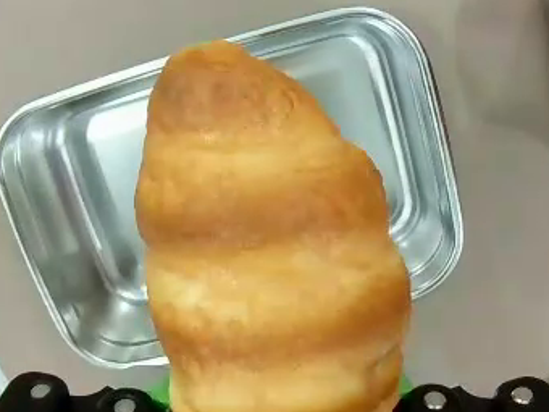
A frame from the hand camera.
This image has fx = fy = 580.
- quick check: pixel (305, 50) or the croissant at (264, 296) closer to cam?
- The croissant at (264, 296) is closer.
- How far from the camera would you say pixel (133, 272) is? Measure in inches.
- I'd estimate 11.5 inches.
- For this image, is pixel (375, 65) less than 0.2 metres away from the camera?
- No
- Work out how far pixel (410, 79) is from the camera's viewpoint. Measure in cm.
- About 22.8 centimetres.
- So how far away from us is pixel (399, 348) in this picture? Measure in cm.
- Maybe 10.5 centimetres.
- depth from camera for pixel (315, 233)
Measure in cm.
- About 9.5 centimetres.
